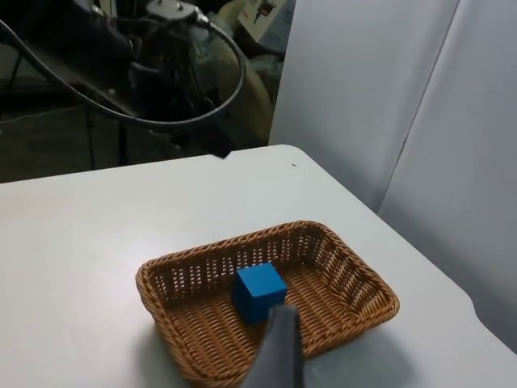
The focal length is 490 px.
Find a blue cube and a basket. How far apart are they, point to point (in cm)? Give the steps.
Blue cube: pixel (259, 292), depth ≈ 59.7 cm
Basket: pixel (339, 279), depth ≈ 70.1 cm
Gap across the image ≈ 11.4 cm
Depth gap = 70.1 − 59.7 = 10.4 cm
Distance = √(gap across the image² + depth gap²) = √(11.4² + 10.4²) = 15.4 cm
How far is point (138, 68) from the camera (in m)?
0.425
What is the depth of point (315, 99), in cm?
107.4
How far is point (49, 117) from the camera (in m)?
2.491
